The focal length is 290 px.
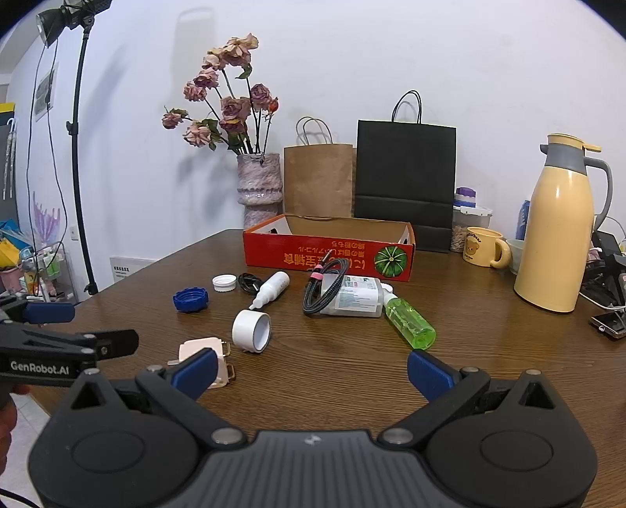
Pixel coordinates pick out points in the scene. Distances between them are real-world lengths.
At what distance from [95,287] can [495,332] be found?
1151 mm

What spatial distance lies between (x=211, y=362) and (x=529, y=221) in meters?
0.559

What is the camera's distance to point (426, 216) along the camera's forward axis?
2.257 feet

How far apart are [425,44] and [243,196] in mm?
727

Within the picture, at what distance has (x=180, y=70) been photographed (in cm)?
79.8

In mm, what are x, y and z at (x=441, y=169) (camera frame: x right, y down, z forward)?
(318, -281, 634)

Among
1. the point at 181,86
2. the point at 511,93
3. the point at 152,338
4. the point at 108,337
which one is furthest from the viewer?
the point at 181,86

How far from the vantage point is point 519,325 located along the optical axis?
0.362 m

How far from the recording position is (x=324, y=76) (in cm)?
71.2

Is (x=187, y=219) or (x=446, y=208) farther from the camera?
(x=187, y=219)

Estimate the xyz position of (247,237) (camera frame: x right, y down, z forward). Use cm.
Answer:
(-13.3, -8.9, 56.7)

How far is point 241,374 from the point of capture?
287mm

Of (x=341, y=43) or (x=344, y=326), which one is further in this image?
(x=341, y=43)

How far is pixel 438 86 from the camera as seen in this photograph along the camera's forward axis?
0.639 metres

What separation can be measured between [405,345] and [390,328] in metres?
0.040

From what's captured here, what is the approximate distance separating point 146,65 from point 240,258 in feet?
3.373

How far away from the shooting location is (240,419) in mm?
230

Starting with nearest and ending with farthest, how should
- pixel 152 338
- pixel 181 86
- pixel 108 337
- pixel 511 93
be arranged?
pixel 108 337 < pixel 152 338 < pixel 511 93 < pixel 181 86

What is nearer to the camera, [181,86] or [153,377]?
[153,377]

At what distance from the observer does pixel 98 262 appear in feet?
4.188

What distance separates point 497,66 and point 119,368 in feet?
3.638

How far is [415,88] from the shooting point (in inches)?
26.01

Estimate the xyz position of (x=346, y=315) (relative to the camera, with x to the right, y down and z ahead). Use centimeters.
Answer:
(4.6, 4.6, 40.1)
